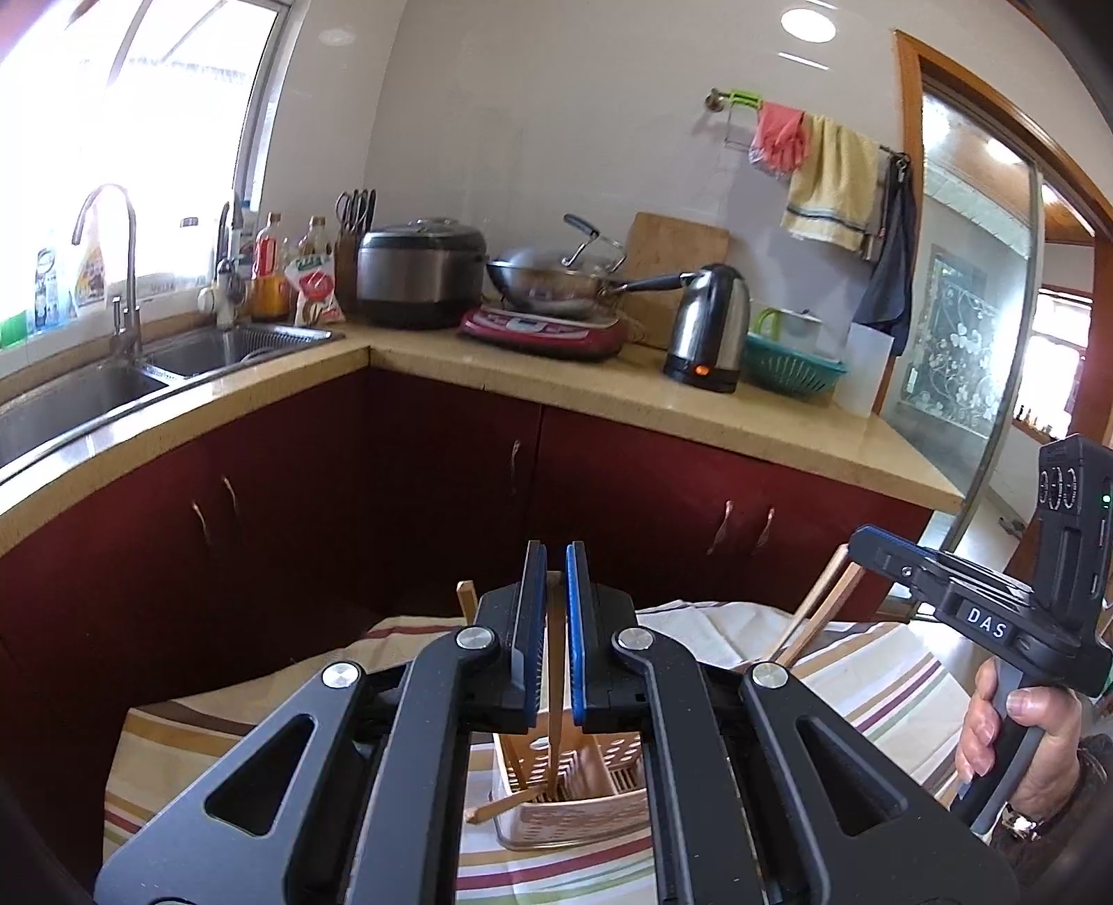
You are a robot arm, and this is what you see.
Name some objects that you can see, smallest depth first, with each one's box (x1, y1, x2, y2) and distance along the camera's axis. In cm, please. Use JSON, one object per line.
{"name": "stainless steel electric kettle", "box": [664, 264, 751, 393], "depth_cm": 70.5}
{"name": "yellow towel", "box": [782, 113, 880, 251], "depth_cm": 75.4}
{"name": "stainless steel wok", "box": [487, 214, 682, 319], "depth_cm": 80.4}
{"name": "red induction cooker", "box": [459, 305, 627, 361], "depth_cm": 81.5}
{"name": "silver rice cooker", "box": [355, 218, 487, 329], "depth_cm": 81.9}
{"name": "green plastic basket", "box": [744, 332, 847, 398], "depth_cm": 83.5}
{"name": "wooden cutting board", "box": [621, 212, 729, 349], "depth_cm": 102.5}

